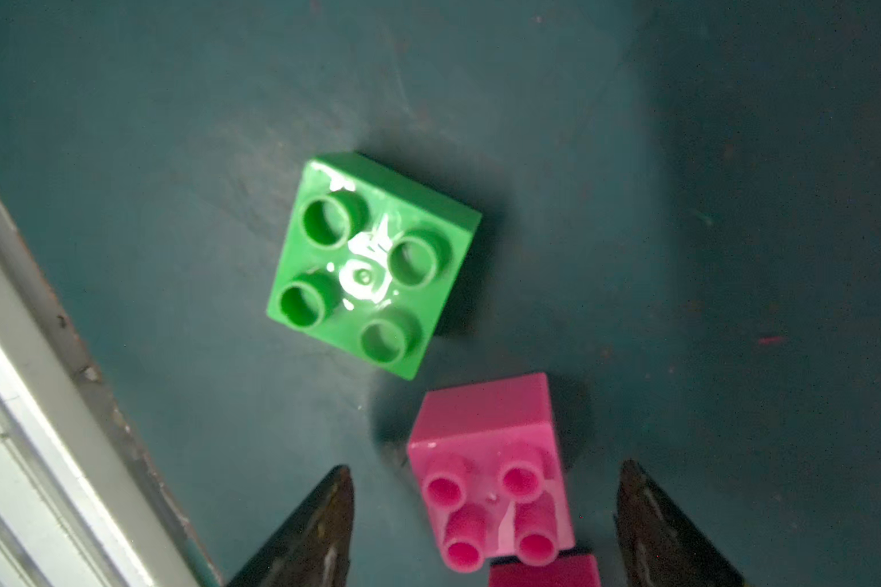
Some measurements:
In a NumPy image array indexed as img[row, col] with row 0 at the top, is the row index of the magenta brick at (484, 447) larger than that of the green brick at (377, 242)?
Options: yes | no
Answer:
yes
If y coordinates were measured upward from the bottom edge of the photo, which of the green brick at (377, 242) or the magenta brick at (484, 447) would have the larger y?
Options: the green brick | the magenta brick
Answer:
the green brick
